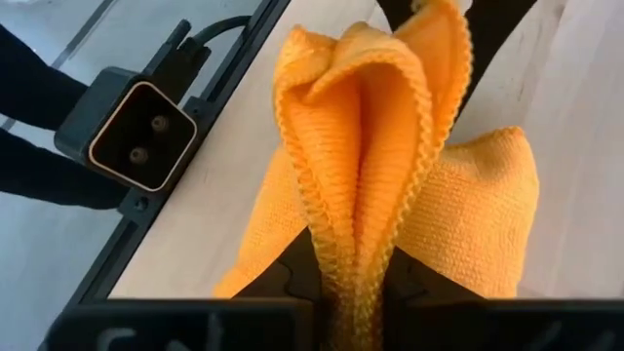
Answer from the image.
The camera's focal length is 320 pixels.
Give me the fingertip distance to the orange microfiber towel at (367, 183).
38 mm
